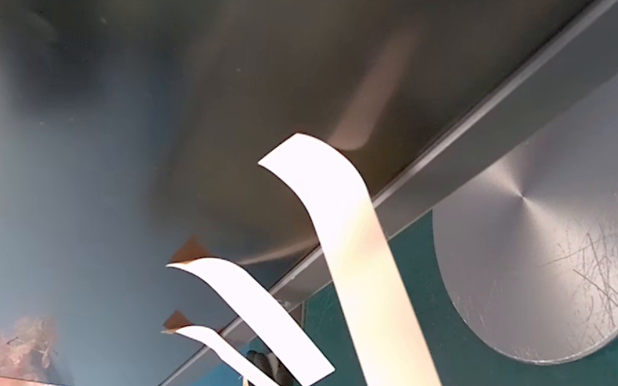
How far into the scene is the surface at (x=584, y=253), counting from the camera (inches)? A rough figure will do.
11 in

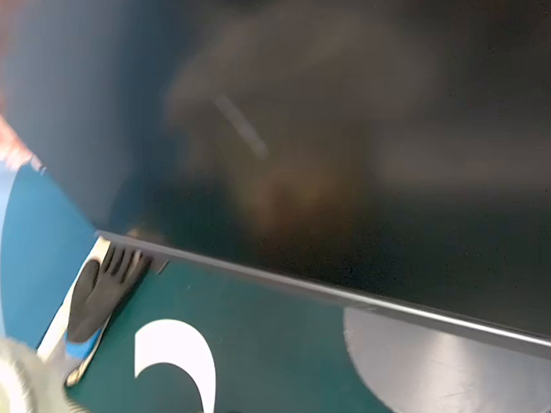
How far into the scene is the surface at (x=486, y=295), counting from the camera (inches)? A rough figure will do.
9 in

